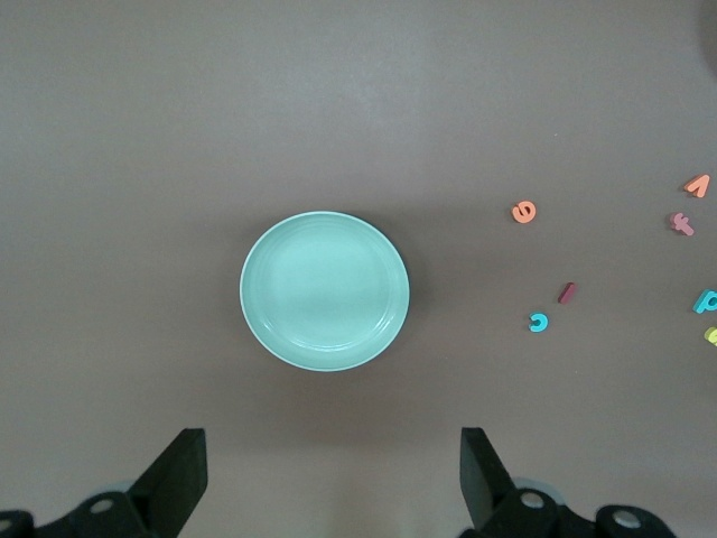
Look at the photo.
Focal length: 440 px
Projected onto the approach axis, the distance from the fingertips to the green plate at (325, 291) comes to 14.5 inches.
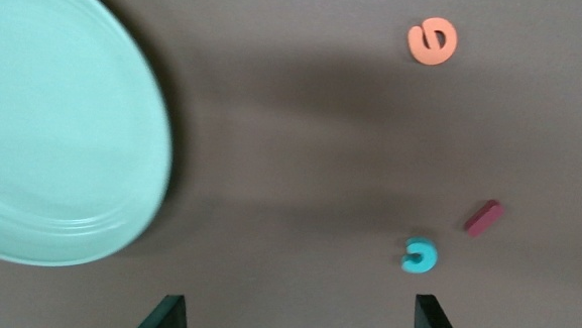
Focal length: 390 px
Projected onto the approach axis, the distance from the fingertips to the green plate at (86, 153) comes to 3.7 inches.
